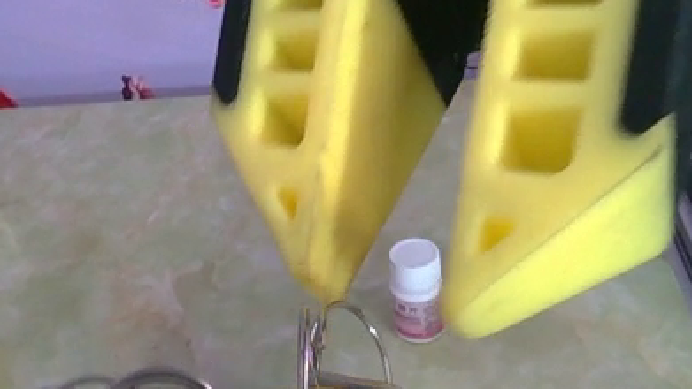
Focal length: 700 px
Give the along-axis distance from the fingertip plane to the small white cap at pixel (418, 273). Answer in mm.
210 mm.
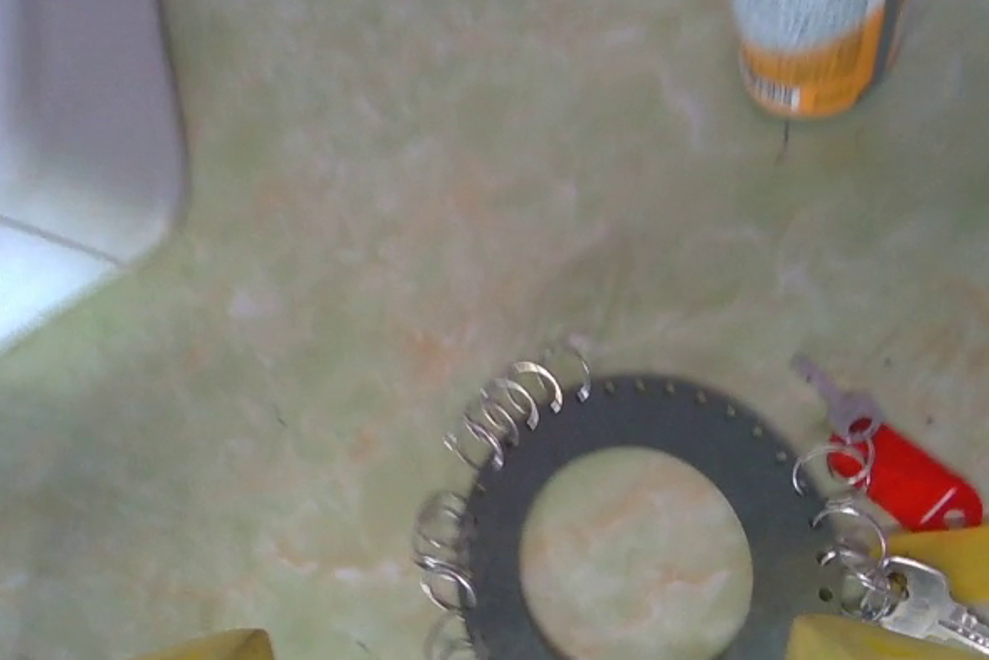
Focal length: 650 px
Give the along-axis distance from the fingertip plane to the red key at pixel (924, 496). Answer in mm.
103 mm.
